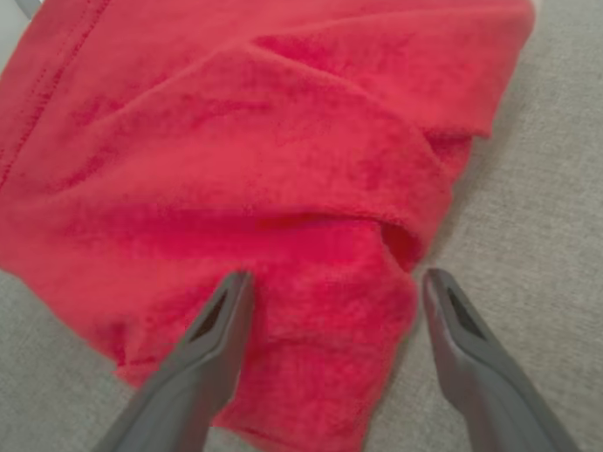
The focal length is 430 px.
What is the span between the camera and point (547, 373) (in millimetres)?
92

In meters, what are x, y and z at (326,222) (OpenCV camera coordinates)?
(0.006, -0.001, 0.102)

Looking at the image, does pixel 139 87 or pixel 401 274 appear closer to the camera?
pixel 401 274

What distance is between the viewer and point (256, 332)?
10.0 cm

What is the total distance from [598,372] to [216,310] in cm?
8.6

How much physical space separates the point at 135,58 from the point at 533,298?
0.14 metres

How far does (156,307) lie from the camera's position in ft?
0.34

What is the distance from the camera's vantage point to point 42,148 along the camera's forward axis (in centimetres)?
14.2

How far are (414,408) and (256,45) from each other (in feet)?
0.33

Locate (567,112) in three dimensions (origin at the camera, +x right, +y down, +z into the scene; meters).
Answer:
(0.093, -0.040, 0.141)

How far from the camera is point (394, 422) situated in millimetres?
96

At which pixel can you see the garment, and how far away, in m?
(249, 159), 0.111 m

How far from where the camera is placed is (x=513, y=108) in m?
0.15

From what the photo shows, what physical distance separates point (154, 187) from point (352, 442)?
3.15 inches

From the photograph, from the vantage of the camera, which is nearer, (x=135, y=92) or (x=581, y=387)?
(x=581, y=387)

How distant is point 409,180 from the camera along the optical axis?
0.10m

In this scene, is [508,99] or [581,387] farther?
[508,99]

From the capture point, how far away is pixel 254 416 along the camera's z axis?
0.10 m
